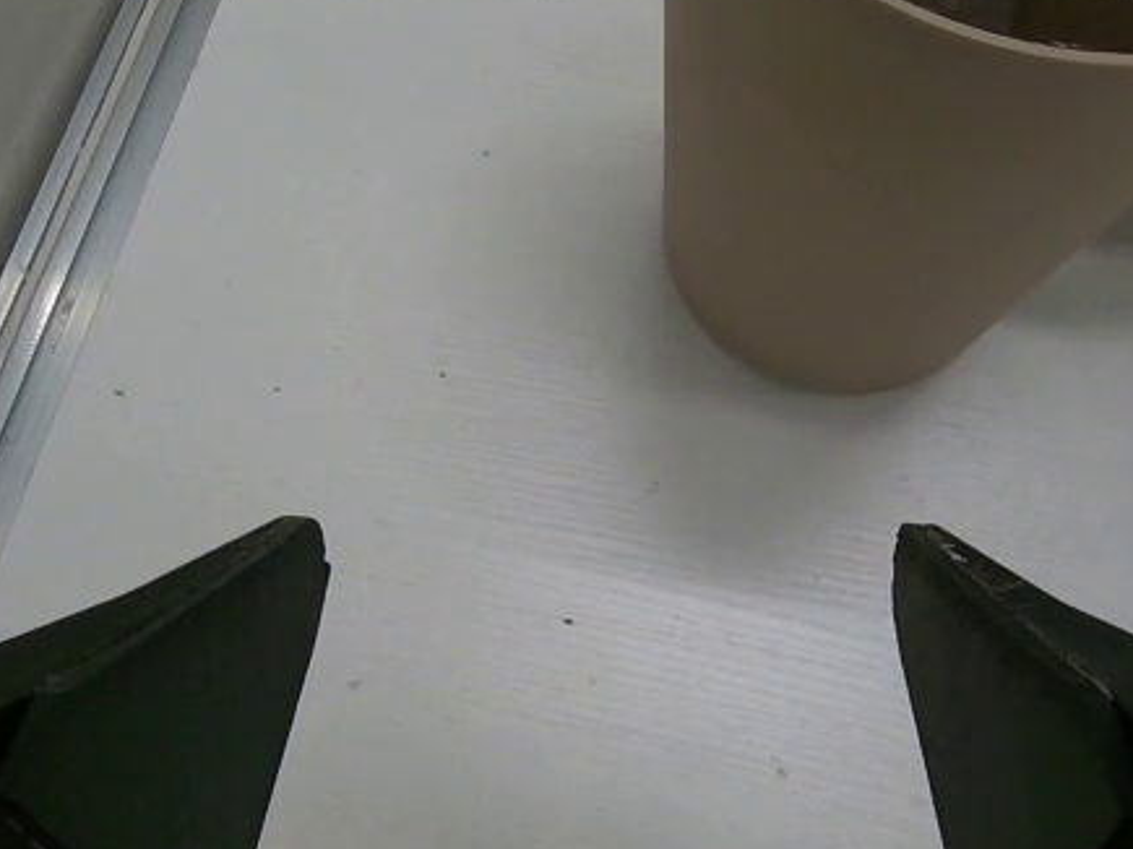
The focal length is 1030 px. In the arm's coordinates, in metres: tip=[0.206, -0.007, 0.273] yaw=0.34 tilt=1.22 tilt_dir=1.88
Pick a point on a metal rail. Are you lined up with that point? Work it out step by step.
Metal rail: at (61, 264)
Where the gripper would land if lowered straight down: (578, 694)
Gap right in the picture ≈ -0.245 m
Gap up in the picture ≈ 0.192 m
Picture right, in the arm's axes = (cos(yaw), sin(yaw)) = (cos(0.34), sin(0.34)) = (0.943, 0.333)
Picture up, in the arm's axes = (-sin(yaw), cos(yaw)) = (-0.333, 0.943)
Move = gap right × picture right + gap up × picture up = -0.245 × (0.943, 0.333) + 0.192 × (-0.333, 0.943) = (-0.295, 0.099) m
Goal = tip + move = (0.206, -0.007) + (-0.295, 0.099) = (-0.089, 0.092) m
Distance to move = √((-0.295)² + 0.099²) = 0.311 m
Lined up (within 0.02 m)? 0.311 ≥ 0.02, so no
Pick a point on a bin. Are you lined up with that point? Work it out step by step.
Bin: at (920, 186)
Where the gripper would land if lowered straight down: (578, 694)
Gap right in the picture ≈ 0.083 m
Gap up in the picture ≈ 0.115 m
Picture right, in the arm's axes = (cos(yaw), sin(yaw)) = (cos(0.34), sin(0.34)) = (0.943, 0.333)
Picture up, in the arm's axes = (-sin(yaw), cos(yaw)) = (-0.333, 0.943)
Move = gap right × picture right + gap up × picture up = 0.083 × (0.943, 0.333) + 0.115 × (-0.333, 0.943) = (0.040, 0.136) m
Goal = tip + move = (0.206, -0.007) + (0.040, 0.136) = (0.246, 0.129) m
Distance to move = √(0.040² + 0.136²) = 0.142 m
Lined up (within 0.02 m)? 0.142 ≥ 0.02, so no
